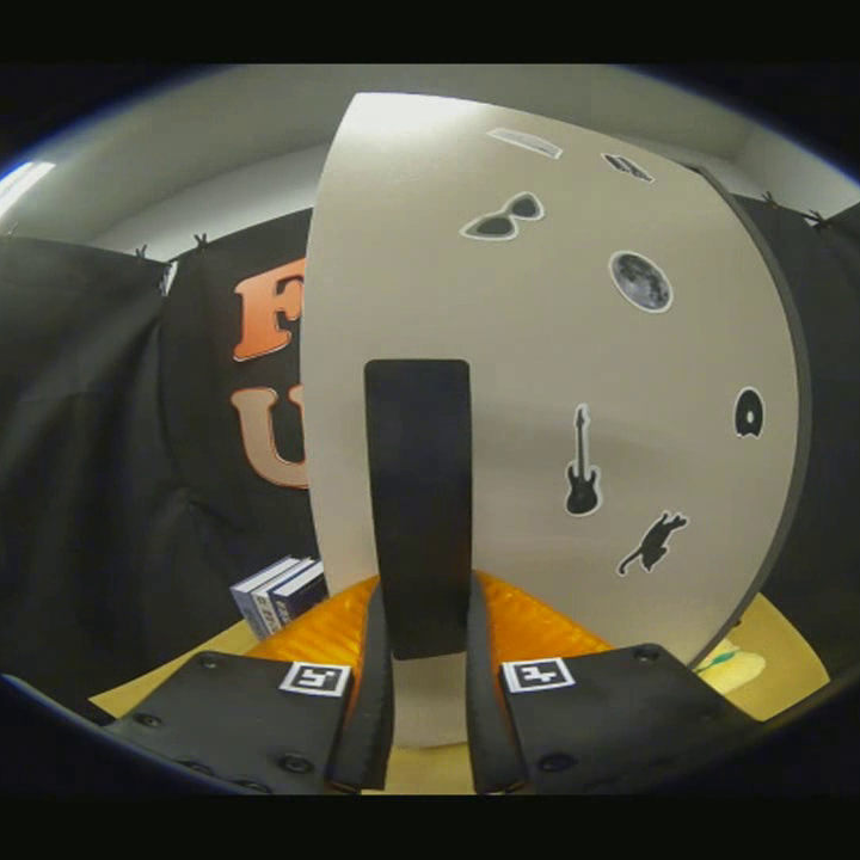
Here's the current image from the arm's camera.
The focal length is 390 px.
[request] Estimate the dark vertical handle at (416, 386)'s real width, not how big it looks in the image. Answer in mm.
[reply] 31 millimeters
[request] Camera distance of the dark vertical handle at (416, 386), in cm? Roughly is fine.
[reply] 11 centimeters
